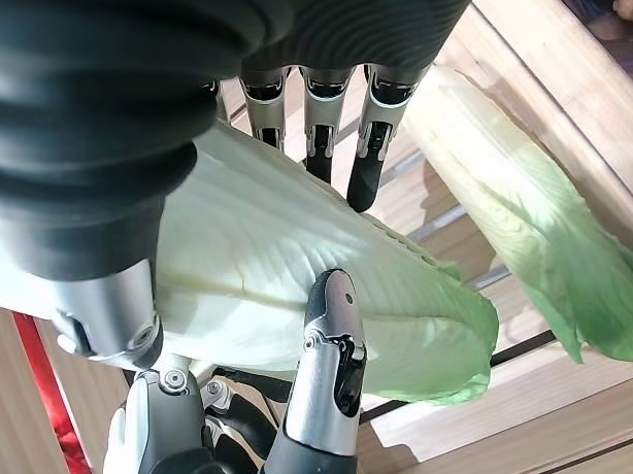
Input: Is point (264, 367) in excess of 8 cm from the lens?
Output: Yes.
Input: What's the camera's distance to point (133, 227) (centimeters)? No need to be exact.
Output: Approx. 6 cm.
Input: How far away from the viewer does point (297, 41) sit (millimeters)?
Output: Approx. 74 mm.
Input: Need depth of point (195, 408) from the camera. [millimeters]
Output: Approx. 132 mm.
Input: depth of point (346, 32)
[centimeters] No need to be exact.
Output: Approx. 7 cm.
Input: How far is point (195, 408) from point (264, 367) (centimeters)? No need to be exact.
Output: Approx. 4 cm.
